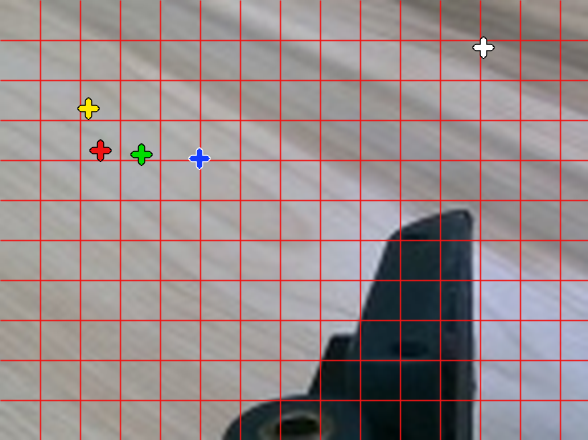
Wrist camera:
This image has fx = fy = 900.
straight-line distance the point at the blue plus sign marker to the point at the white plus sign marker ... 5.8 cm
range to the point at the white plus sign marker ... 17.4 cm
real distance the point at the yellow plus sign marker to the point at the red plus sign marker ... 1.2 cm
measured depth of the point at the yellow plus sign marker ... 18.9 cm
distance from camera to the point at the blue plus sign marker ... 17.4 cm
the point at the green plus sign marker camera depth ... 17.9 cm
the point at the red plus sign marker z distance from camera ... 18.2 cm
